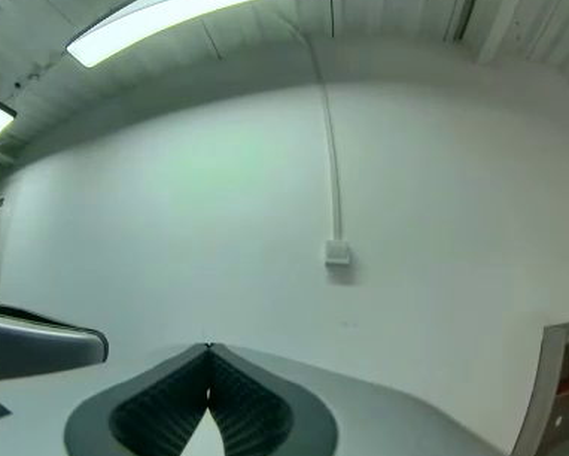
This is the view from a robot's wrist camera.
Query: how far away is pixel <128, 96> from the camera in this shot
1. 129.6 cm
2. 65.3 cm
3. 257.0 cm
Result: 1
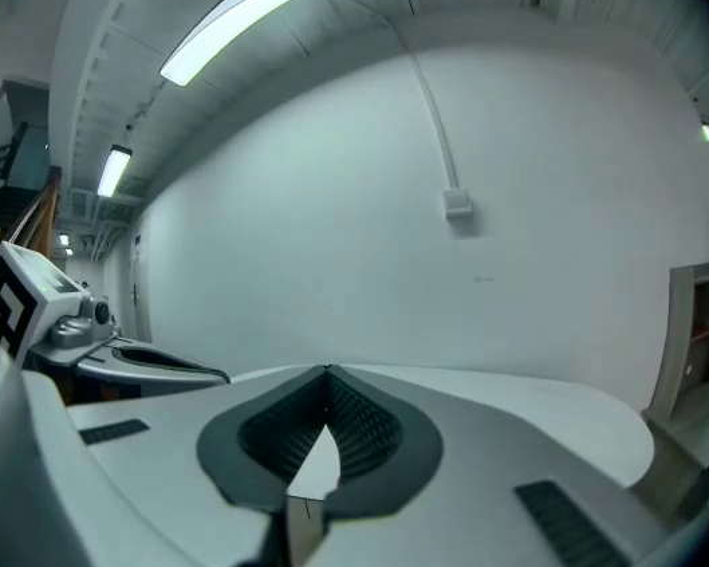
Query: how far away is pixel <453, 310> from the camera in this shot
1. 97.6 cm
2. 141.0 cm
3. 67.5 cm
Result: 3
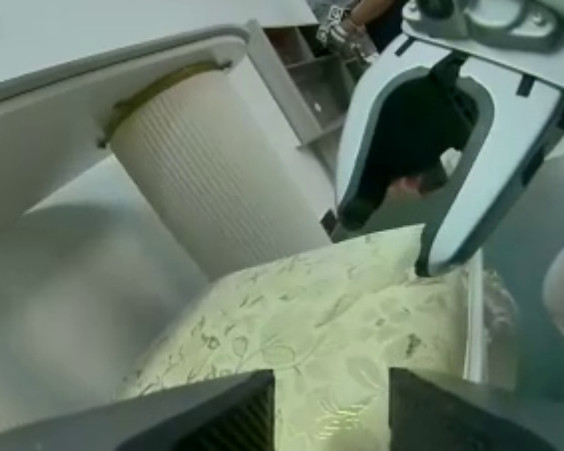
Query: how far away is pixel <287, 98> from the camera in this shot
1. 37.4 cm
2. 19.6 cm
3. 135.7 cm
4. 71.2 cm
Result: 3
